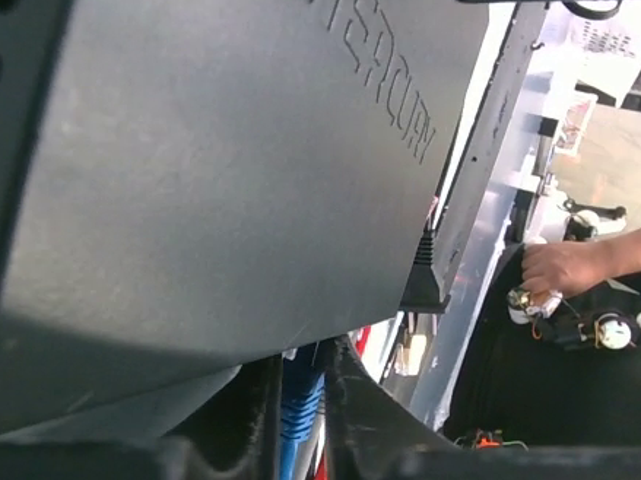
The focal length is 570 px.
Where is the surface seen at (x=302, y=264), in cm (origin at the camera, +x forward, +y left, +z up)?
(10.4, 0.3, -0.5)

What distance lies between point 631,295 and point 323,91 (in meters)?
1.00

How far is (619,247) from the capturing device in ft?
3.12

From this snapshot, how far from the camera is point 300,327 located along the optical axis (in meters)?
0.12

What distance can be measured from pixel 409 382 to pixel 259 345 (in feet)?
1.03

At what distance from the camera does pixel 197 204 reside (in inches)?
2.68

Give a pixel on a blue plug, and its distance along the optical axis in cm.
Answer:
(304, 412), 13.0 cm

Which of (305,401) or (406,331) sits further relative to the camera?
(406,331)

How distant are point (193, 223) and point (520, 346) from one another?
958mm

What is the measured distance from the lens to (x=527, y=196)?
0.89 metres

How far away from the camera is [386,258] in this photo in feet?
0.52

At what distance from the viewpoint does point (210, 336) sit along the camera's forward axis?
0.08 m

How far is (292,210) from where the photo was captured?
3.67 inches

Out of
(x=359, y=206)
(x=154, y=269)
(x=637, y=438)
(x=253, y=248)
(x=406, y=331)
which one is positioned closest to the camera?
(x=154, y=269)

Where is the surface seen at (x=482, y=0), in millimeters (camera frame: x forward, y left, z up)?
(106, -29, 43)

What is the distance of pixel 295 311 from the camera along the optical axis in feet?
0.36

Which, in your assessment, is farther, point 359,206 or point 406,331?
point 406,331
